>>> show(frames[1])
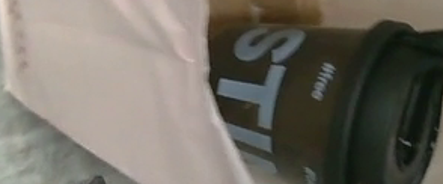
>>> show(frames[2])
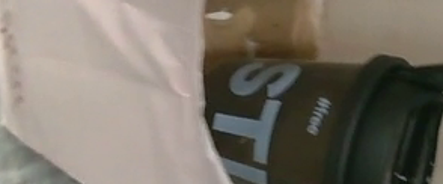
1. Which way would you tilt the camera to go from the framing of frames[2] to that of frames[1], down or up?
down
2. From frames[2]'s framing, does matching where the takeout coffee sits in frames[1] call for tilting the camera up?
no
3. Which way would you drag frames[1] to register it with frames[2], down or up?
down
